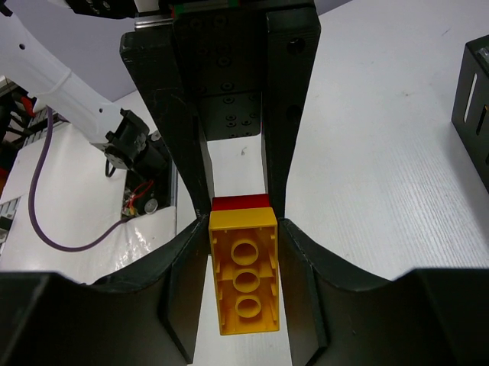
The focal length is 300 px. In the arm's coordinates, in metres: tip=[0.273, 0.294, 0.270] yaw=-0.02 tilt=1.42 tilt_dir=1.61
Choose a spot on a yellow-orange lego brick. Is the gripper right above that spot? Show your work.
Yellow-orange lego brick: pixel (243, 234)
Spot straight below the gripper: (241, 223)
Offset right in the image ≈ 0.002 m
Offset up in the image ≈ -0.007 m
Image right, in the arm's axes = (cos(yaw), sin(yaw)) = (cos(-0.02), sin(-0.02)) = (1.000, -0.020)
Image up, in the arm's axes = (-sin(yaw), cos(yaw)) = (0.020, 1.000)
Move = offset right · image right + offset up · image up = 0.002 · (1.000, -0.020) + (-0.007) · (0.020, 1.000) = (0.002, -0.007) m
Target = tip + move = (0.273, 0.294) + (0.002, -0.007) = (0.275, 0.287) m
Length of the move = √(0.002² + (-0.007)²) = 0.007 m
Lined up (within 0.02 m)? 0.007 < 0.02, so yes
